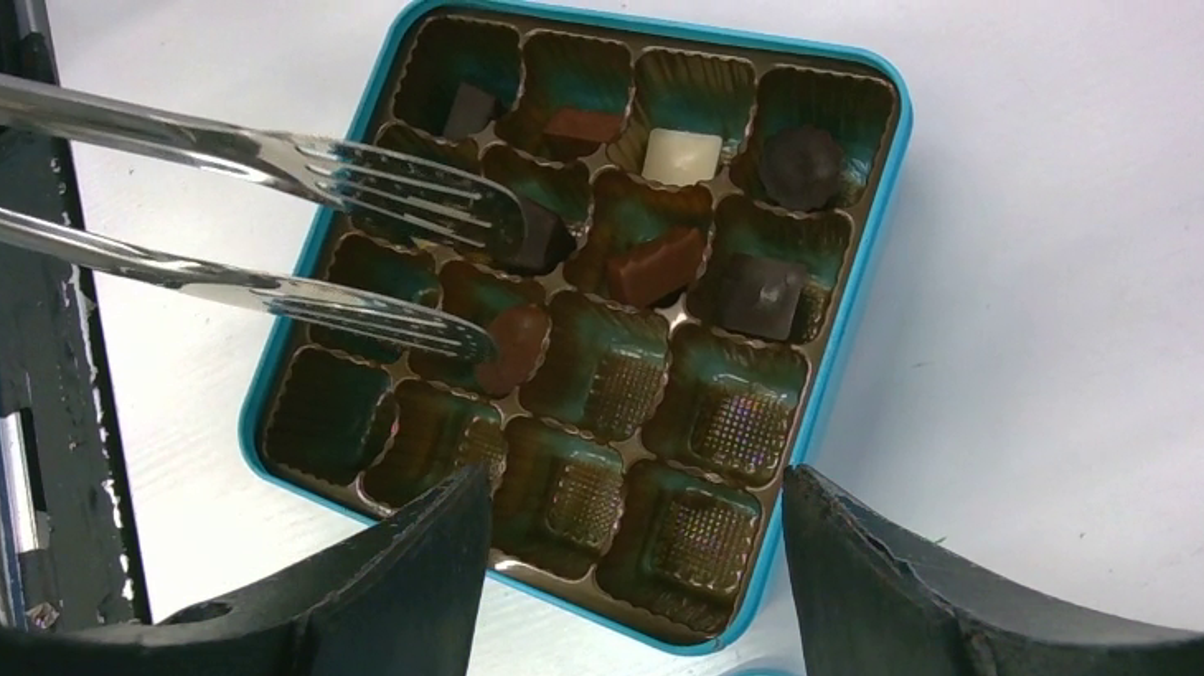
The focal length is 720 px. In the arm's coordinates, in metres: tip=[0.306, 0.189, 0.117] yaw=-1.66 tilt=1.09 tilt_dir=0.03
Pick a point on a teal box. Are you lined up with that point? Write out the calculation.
Teal box: pixel (637, 445)
Where the gripper would land if lowered vertically: (704, 500)
Error right in the image ≈ -0.013 m
Error up in the image ≈ 0.015 m
Image right, in the arm's axes = (cos(yaw), sin(yaw)) = (cos(-1.66), sin(-1.66)) = (-0.089, -0.996)
Image up, in the arm's axes = (-sin(yaw), cos(yaw)) = (0.996, -0.089)
Move = error right * image right + error up * image up = -0.013 * (-0.089, -0.996) + 0.015 * (0.996, -0.089) = (0.016, 0.012) m
Goal = tip + move = (0.306, 0.189) + (0.016, 0.012) = (0.322, 0.201) m
Distance to move = sqrt(0.016^2 + 0.012^2) = 0.02000 m
Lined up (within 0.02 m)? 0.02000 >= 0.02, so no
